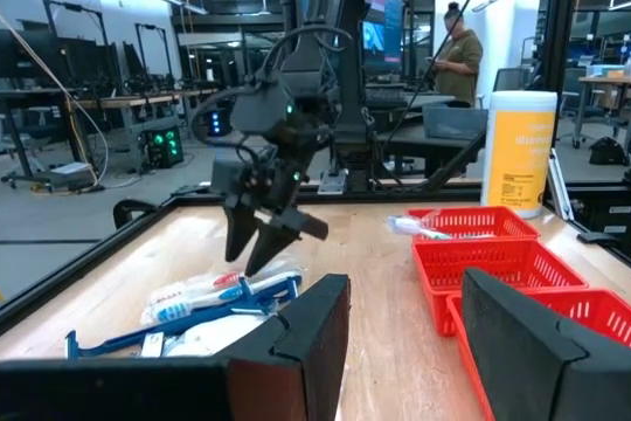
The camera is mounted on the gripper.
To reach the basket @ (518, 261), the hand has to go right.
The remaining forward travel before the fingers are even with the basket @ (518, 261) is 31 centimeters.
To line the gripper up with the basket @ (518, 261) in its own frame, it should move 17 centimeters right and 15 centimeters down.
